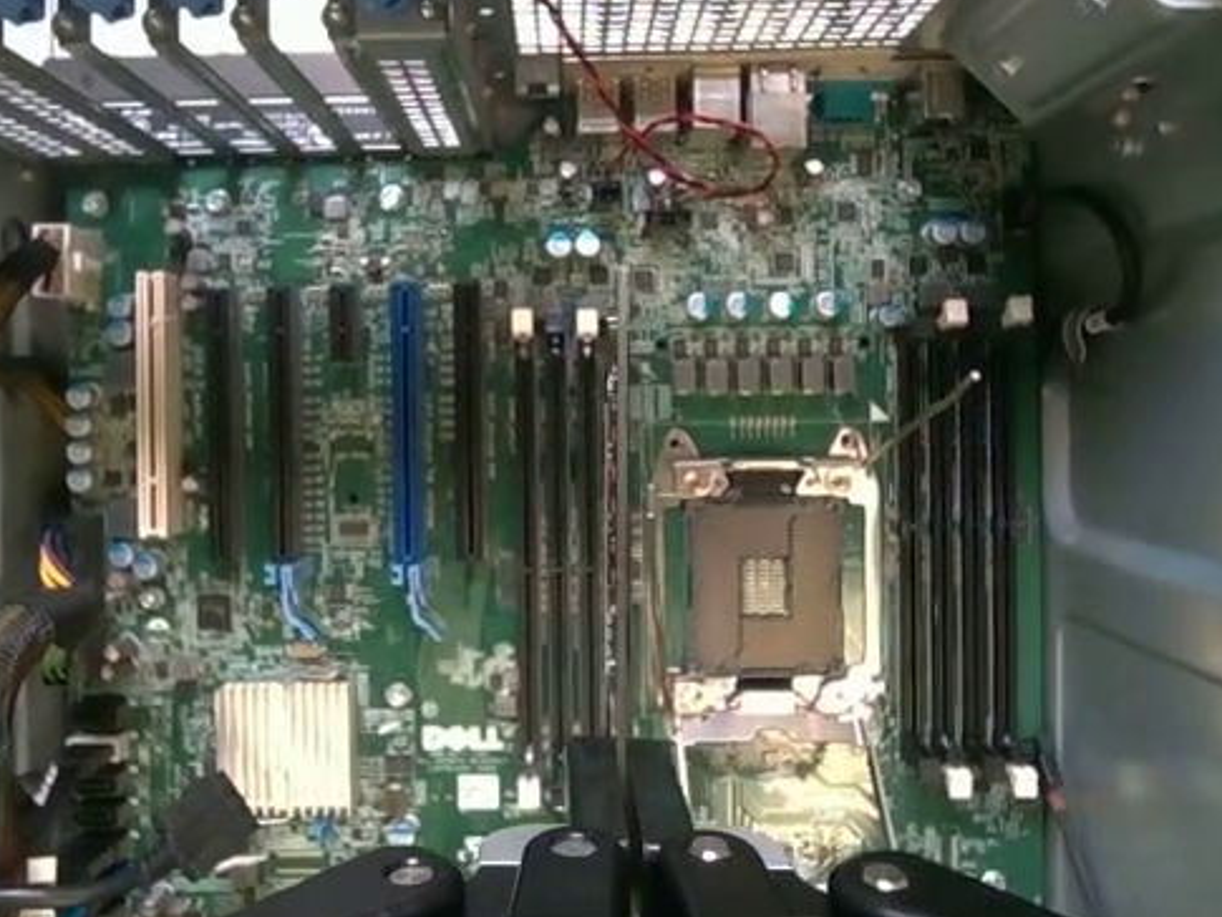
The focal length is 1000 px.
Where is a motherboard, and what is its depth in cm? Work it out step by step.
Location: (477, 464)
Edge pixels: (105, 546), (1037, 482)
Size in pixels = √((1037 - 105)² + (546 - 482)²) = 934 px
True size ≈ 31.0 cm
Depth = focal length · true size / size in pixels = 1000 · 31.0 / 934 = 33.2 cm
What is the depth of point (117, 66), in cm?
23.9
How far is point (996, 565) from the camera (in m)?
0.323
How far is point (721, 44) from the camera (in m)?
0.286
